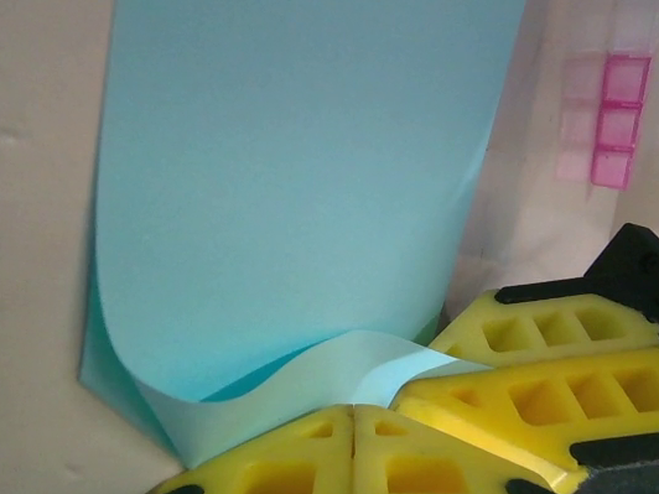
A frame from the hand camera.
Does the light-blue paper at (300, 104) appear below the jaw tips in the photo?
no
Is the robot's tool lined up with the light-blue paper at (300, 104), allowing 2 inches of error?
no
